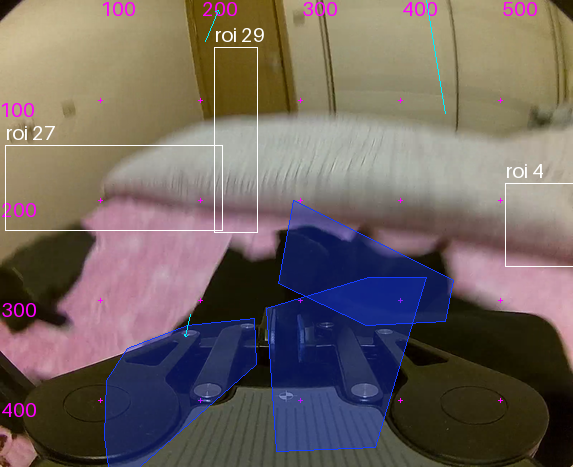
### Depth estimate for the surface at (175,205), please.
642 mm

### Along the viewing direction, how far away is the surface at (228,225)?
512 mm

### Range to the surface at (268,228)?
480 mm

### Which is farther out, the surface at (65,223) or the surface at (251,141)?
the surface at (65,223)

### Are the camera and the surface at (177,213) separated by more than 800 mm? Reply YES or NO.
NO

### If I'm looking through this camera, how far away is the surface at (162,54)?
1431 mm

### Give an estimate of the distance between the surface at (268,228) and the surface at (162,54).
1964 mm

